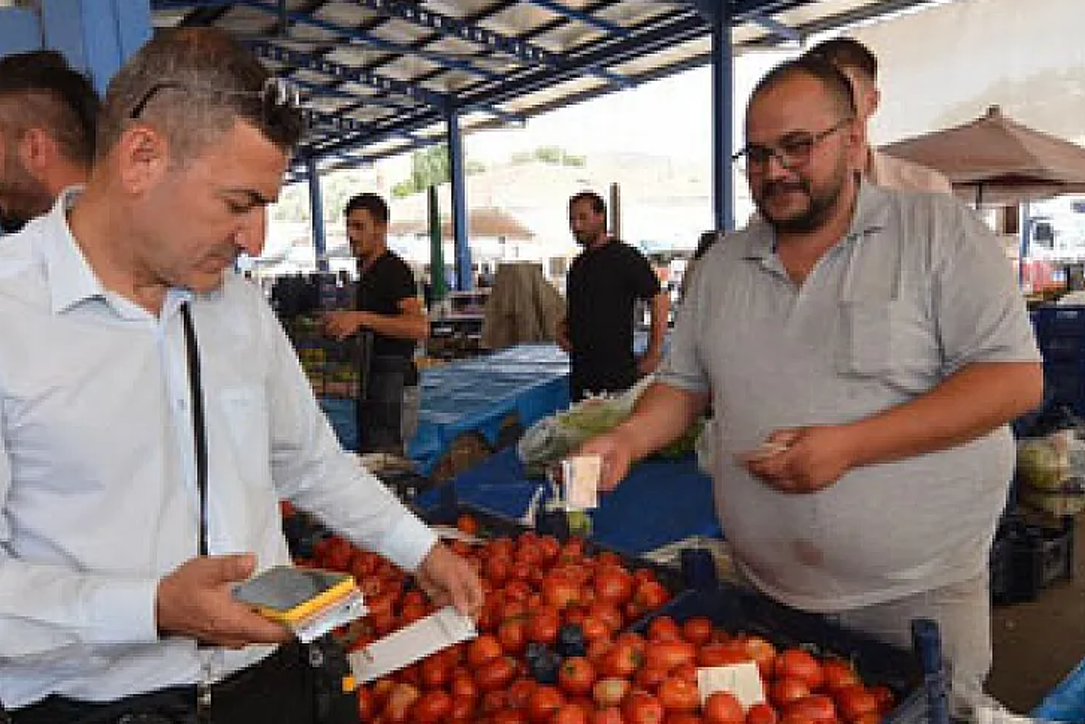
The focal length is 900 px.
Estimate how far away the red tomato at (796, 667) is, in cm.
177.8
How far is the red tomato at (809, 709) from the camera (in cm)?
164.1
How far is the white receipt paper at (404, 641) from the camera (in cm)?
191.6
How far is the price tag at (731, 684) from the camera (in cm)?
173.7
